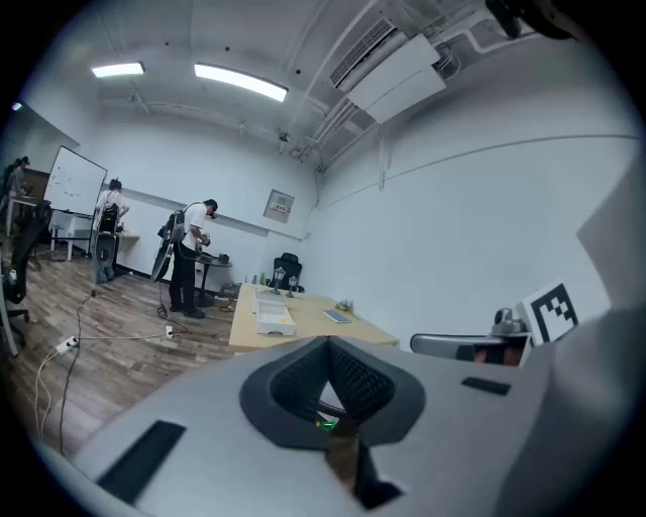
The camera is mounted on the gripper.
Along the camera's viewing axis, the spot at pixel (250, 150) is 2.37 m out.
Taking depth into account, the box seen at (272, 316) and the spot at pixel (316, 316) are 0.35 m apart.
The depth of the box seen at (272, 316) is 0.80 m.
